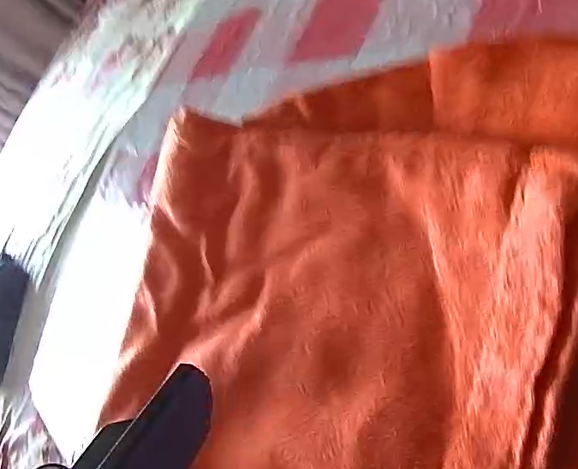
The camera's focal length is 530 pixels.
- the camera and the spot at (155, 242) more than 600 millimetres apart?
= No.
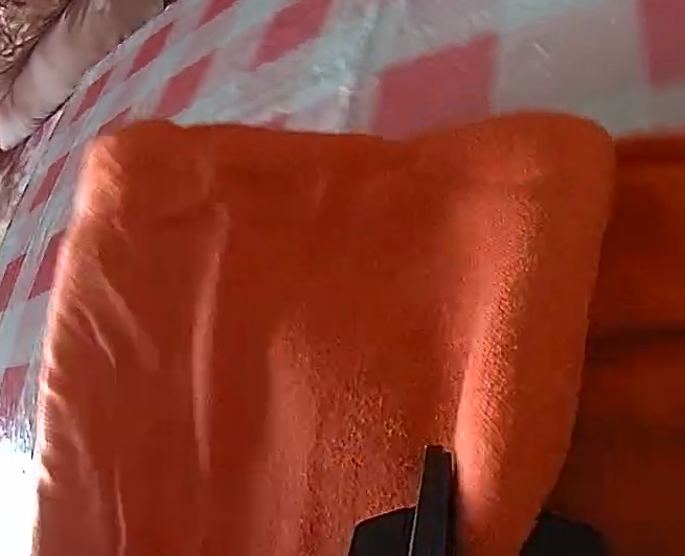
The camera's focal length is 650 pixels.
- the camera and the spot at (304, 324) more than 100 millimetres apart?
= Yes.
